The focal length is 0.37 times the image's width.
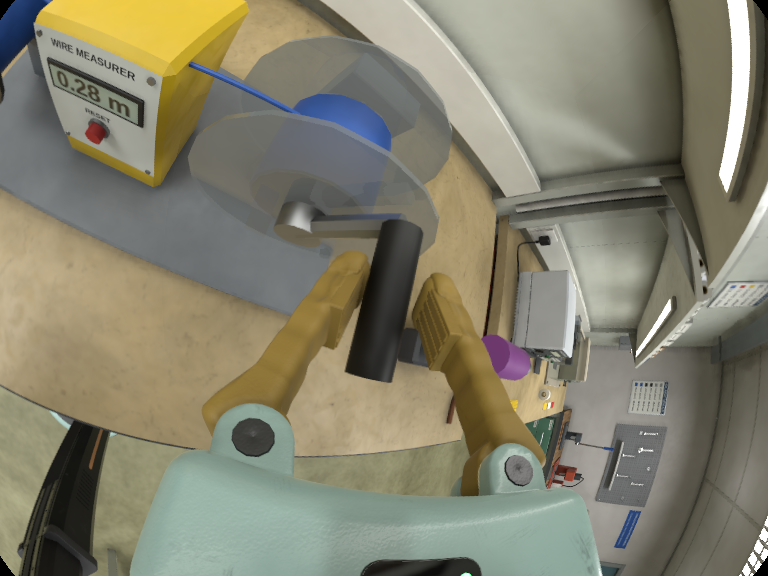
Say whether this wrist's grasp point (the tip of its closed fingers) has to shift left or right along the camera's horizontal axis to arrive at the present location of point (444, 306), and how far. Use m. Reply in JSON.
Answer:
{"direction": "right", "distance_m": 0.021}

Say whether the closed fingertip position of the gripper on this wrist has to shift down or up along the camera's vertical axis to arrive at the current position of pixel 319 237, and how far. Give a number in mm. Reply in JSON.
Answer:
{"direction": "up", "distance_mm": 30}

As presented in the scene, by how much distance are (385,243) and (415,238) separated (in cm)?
1.4

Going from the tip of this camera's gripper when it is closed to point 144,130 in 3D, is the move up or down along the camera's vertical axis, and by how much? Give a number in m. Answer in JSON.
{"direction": "up", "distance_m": 0.108}

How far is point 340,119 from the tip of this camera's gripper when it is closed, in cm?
10.6

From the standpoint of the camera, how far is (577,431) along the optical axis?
231.1 cm

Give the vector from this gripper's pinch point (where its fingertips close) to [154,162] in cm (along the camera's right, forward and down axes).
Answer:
(-19.4, 2.7, -10.4)

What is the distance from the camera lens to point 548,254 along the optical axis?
98.0 centimetres

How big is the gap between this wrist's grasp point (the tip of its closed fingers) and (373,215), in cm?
4.0

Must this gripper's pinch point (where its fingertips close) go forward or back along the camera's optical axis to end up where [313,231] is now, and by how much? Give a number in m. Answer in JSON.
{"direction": "forward", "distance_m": 0.022}

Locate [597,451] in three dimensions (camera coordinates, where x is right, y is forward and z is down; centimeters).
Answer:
(228.9, 205.2, 175.3)

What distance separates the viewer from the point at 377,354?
0.374ft

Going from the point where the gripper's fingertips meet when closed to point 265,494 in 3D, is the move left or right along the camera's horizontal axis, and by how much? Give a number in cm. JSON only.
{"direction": "left", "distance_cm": 2.1}

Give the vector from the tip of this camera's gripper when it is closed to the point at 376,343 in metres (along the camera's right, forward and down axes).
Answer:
(-0.007, -0.021, 0.022)

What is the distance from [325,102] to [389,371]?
16.0cm

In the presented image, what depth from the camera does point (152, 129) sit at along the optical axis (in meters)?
0.121

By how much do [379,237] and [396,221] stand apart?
0.011 m

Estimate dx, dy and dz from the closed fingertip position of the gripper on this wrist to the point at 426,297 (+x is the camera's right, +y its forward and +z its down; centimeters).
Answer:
(1.6, -0.9, 0.4)

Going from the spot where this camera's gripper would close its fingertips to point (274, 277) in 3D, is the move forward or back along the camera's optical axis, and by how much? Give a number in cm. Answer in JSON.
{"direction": "forward", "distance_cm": 17.8}

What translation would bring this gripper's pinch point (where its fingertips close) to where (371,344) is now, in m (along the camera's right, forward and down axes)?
(-0.009, -0.021, 0.023)
